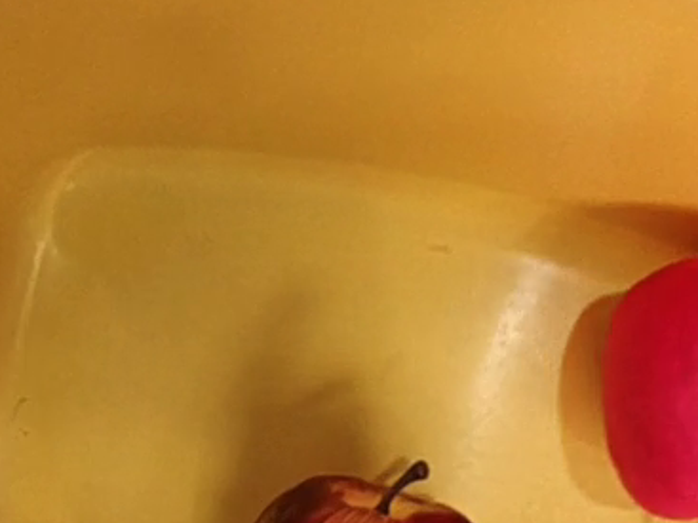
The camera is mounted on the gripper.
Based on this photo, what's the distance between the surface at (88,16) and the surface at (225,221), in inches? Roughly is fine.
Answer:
4 in
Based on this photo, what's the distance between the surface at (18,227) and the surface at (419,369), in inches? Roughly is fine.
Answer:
6 in
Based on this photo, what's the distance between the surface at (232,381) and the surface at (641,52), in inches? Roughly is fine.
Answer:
6 in
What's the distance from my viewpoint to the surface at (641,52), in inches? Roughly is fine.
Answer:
4 in
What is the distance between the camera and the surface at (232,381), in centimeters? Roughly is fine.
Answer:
20 cm
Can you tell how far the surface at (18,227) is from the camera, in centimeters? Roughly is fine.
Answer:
21 cm
